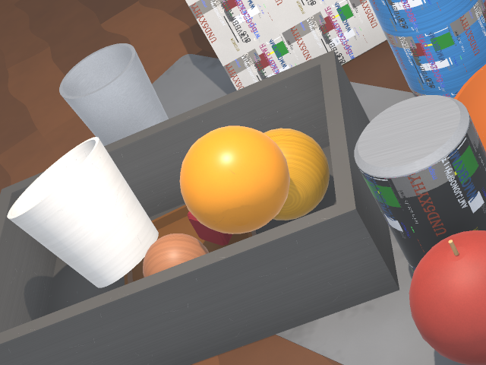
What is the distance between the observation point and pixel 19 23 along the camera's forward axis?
145.0 cm

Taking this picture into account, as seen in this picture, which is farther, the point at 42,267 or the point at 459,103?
the point at 42,267

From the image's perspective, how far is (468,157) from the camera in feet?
2.255

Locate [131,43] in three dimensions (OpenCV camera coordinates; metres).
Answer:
(-0.120, -0.149, 1.253)

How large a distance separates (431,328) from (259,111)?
0.301 m

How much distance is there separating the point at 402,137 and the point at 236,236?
0.222 m

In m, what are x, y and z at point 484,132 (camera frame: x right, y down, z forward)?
(0.173, -0.036, 0.834)

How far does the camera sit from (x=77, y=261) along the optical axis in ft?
2.721

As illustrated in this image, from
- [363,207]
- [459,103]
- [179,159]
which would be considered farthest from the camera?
[179,159]

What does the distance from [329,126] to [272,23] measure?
0.199 m

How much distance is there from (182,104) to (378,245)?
387 millimetres

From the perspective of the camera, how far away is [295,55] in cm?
100.4

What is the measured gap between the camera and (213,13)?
3.172 ft

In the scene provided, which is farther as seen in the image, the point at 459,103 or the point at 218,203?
the point at 218,203

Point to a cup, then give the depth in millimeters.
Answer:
[115, 99], 941 millimeters

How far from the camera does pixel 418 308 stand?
666mm

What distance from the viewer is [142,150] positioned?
3.052ft

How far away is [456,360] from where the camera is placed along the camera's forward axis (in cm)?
66.7
